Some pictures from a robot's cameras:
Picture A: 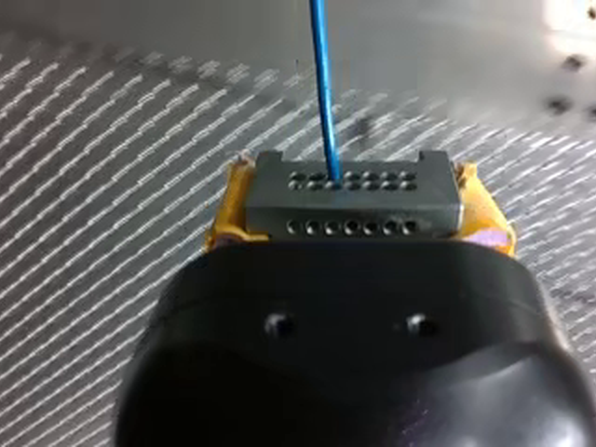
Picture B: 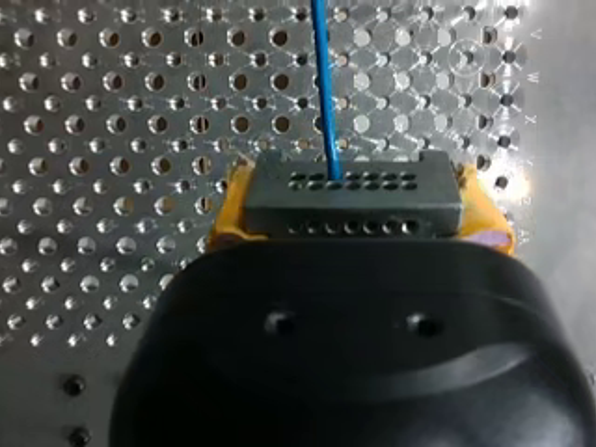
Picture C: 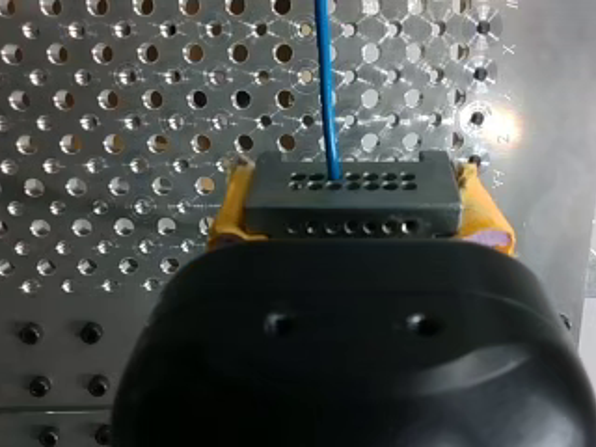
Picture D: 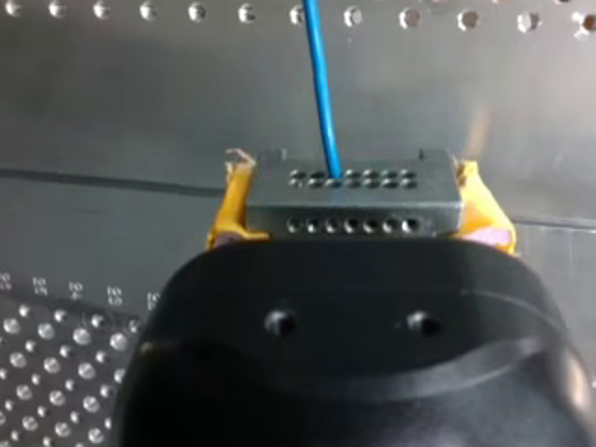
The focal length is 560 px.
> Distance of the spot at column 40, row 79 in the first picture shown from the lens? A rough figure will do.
Around 16 in.
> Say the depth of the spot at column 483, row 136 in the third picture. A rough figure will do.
Around 10 in.
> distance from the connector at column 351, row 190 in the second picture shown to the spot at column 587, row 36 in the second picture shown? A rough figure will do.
Around 8 in.
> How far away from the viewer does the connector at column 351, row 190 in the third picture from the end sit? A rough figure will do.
Around 4 in.
